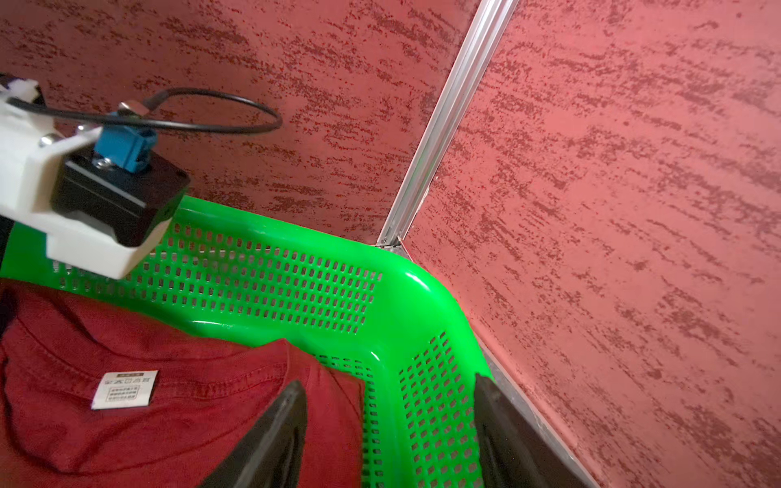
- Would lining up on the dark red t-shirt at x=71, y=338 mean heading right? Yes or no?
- no
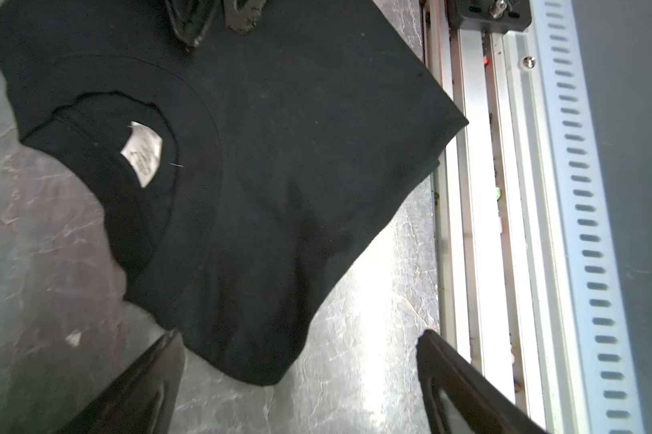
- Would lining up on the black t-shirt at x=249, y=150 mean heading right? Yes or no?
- no
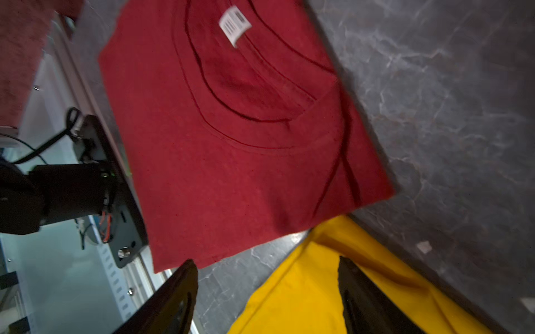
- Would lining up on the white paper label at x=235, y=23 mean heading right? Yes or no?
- no
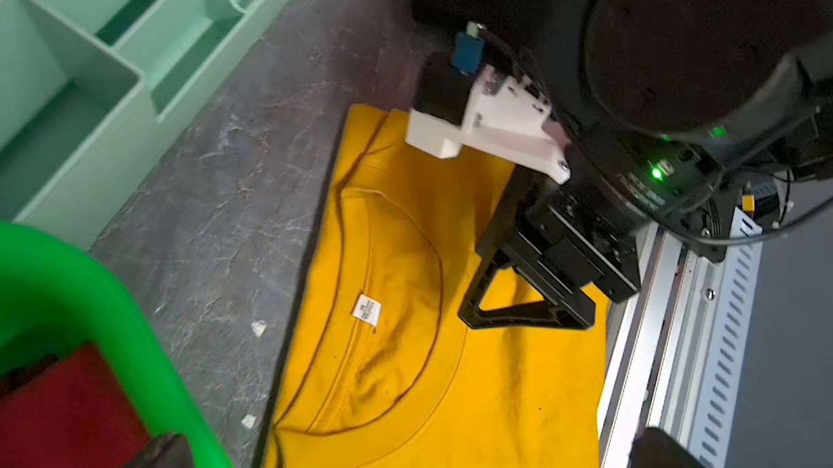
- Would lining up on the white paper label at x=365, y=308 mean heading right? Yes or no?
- no
